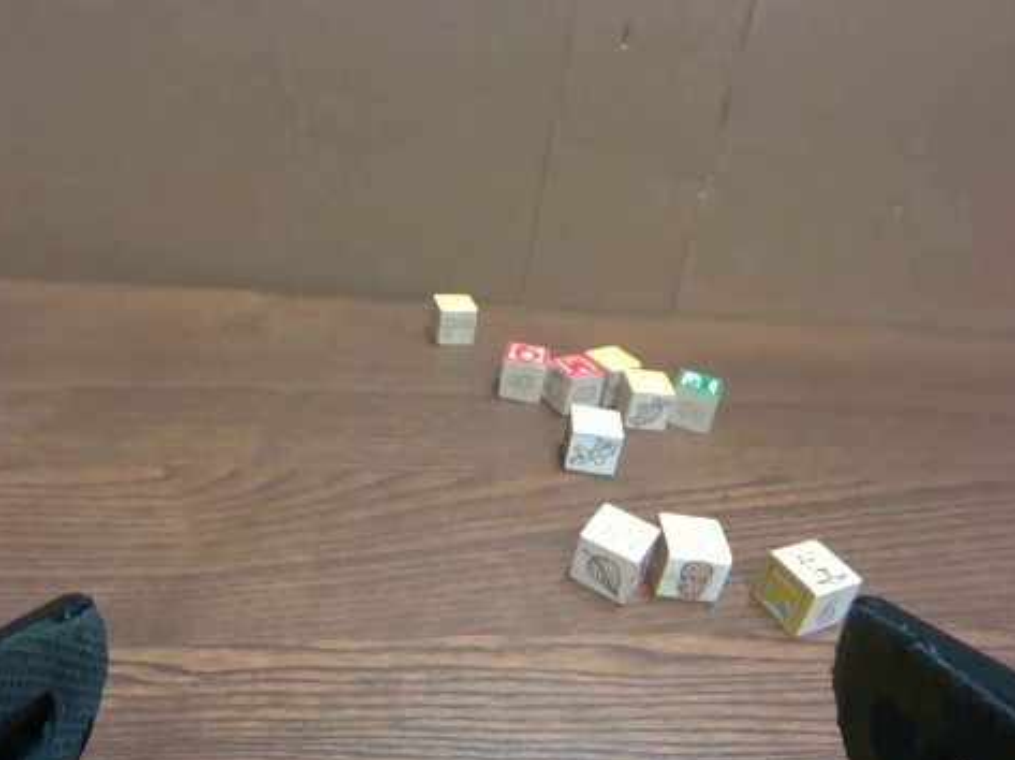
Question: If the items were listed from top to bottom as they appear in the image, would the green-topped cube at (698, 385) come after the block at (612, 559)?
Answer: no

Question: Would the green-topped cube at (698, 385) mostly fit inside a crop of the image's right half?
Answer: yes

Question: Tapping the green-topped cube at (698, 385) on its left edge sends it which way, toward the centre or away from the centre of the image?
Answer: away from the centre

